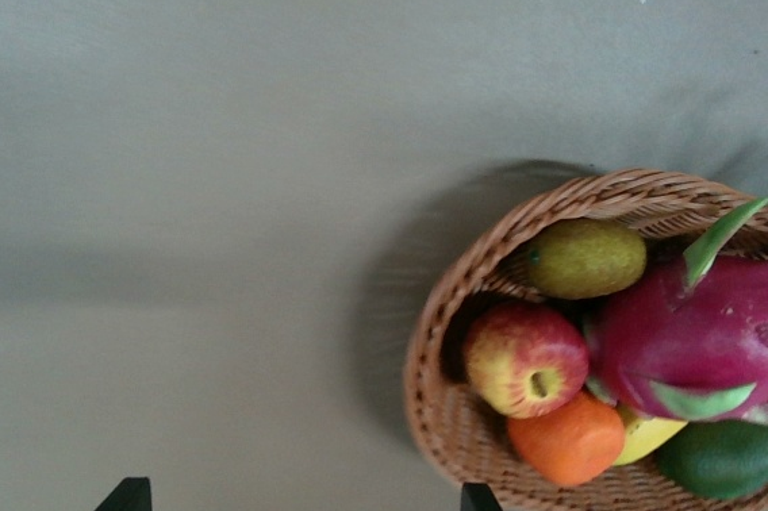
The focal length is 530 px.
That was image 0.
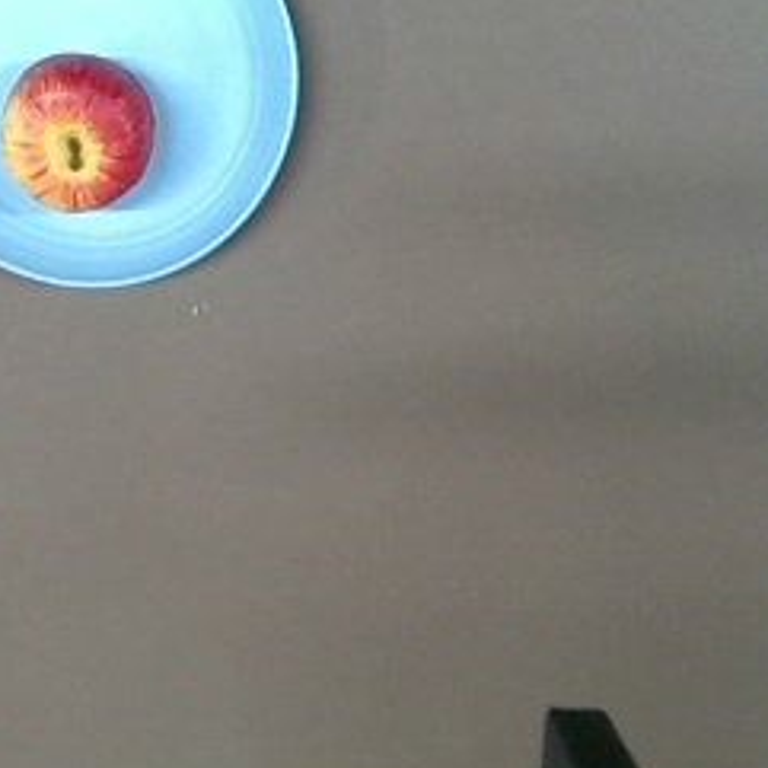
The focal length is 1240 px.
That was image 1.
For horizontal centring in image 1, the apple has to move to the right.
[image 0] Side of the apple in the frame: right.
